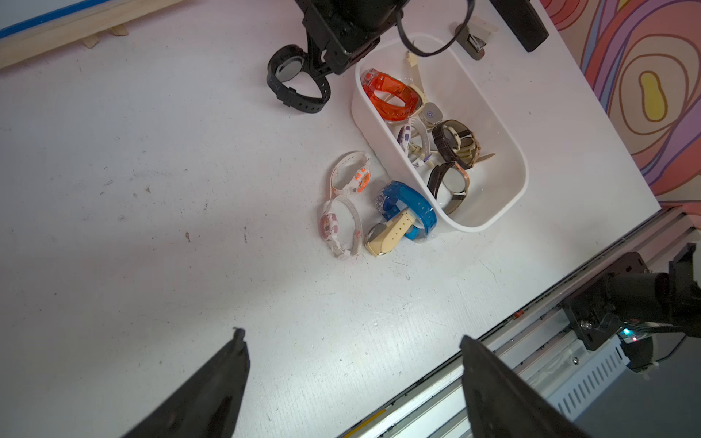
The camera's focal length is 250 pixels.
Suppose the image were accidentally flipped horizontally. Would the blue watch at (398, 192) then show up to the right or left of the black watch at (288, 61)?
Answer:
left
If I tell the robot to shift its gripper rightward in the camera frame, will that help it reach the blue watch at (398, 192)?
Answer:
yes
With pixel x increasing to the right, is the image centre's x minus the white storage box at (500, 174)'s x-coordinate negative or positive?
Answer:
negative
